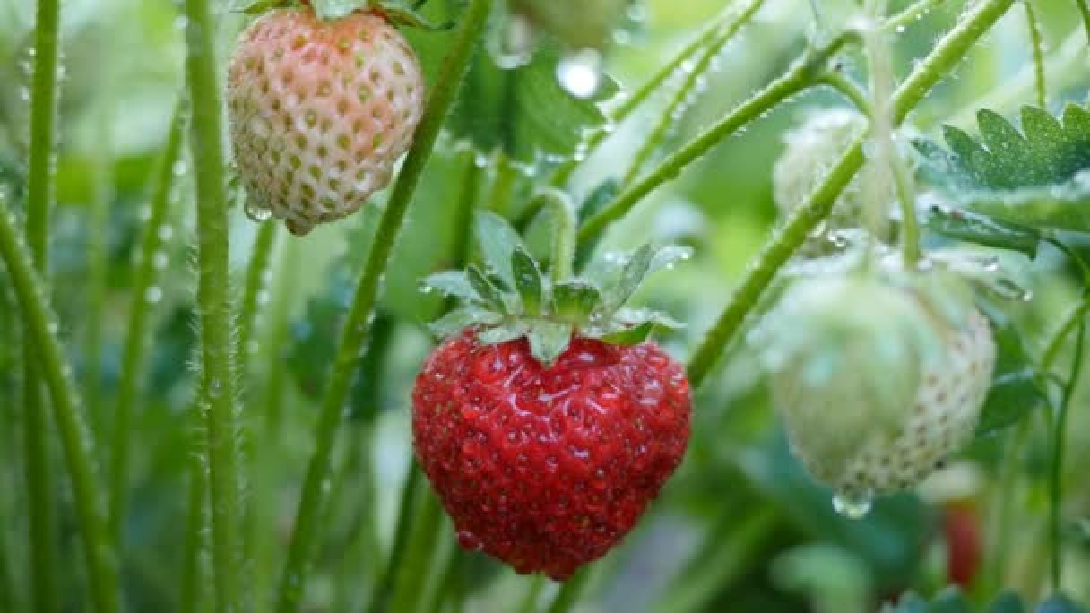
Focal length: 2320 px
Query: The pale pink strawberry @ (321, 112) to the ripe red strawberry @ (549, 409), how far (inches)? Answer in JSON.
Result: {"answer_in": 1.6}
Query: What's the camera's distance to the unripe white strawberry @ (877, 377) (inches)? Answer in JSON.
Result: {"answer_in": 8.2}
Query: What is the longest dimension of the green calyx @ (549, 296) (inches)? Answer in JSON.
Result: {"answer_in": 1.1}
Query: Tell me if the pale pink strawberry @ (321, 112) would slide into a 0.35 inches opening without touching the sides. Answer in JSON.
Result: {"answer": false}
